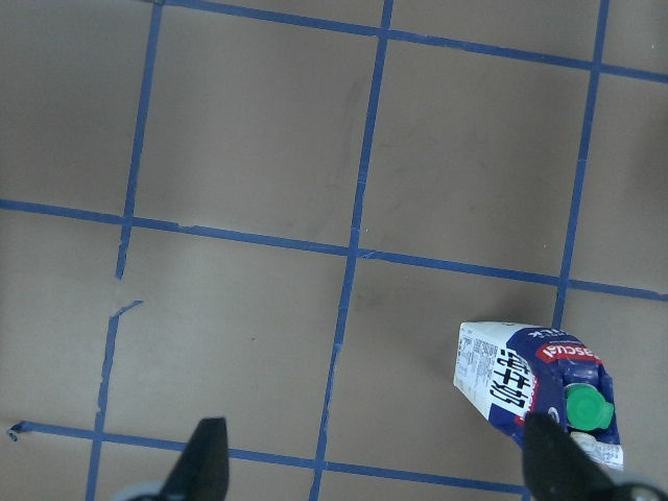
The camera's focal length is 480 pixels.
**Let me check the distance from the spot at (x=351, y=457) to the spot at (x=159, y=78).
Options: 101 centimeters | 46 centimeters**
46 centimeters

**The spot at (x=84, y=236) — depth?
Options: 24 centimeters | 110 centimeters | 232 centimeters | 52 centimeters**
52 centimeters

**I'm wondering how far the spot at (x=122, y=159) is from the spot at (x=398, y=43).
Options: 112 centimeters | 60 centimeters | 32 centimeters**
32 centimeters

**What depth would a depth sensor at the camera report for the spot at (x=36, y=430)?
Options: 36 centimeters | 52 centimeters | 75 centimeters**
52 centimeters

